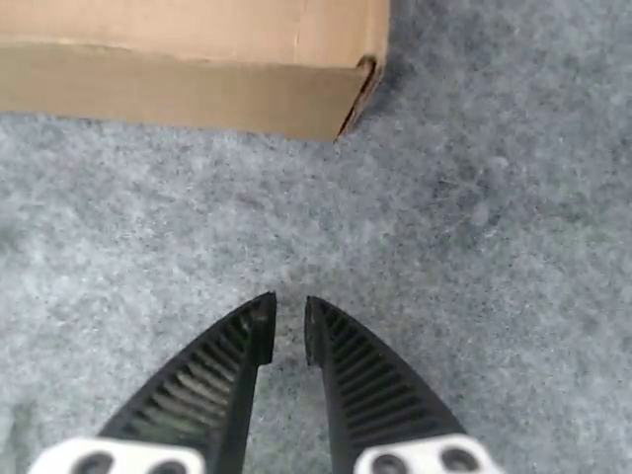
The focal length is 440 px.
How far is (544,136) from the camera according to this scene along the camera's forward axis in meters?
0.17

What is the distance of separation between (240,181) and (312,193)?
0.086 feet

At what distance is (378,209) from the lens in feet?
0.54

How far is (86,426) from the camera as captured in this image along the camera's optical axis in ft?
0.47

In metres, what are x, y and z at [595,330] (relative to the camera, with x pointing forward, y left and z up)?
(0.164, -0.099, -0.034)

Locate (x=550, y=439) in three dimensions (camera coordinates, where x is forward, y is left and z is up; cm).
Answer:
(15.8, -8.0, -7.1)

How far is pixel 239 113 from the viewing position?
143mm

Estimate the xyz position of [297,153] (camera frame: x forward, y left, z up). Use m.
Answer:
(0.162, 0.010, 0.031)

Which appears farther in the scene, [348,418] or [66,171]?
[66,171]

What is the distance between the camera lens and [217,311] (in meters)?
0.15

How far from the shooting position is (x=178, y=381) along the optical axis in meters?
0.10

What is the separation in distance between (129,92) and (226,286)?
6.8 centimetres

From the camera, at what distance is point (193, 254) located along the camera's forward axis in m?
0.15

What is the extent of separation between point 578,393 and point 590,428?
0.01 meters

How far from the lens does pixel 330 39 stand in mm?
154

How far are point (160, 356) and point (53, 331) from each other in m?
0.04

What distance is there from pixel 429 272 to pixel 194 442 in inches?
4.17

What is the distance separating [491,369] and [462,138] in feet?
0.28

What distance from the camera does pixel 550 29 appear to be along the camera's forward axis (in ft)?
0.58

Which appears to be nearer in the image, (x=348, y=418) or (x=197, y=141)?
(x=348, y=418)

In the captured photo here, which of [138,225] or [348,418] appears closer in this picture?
[348,418]
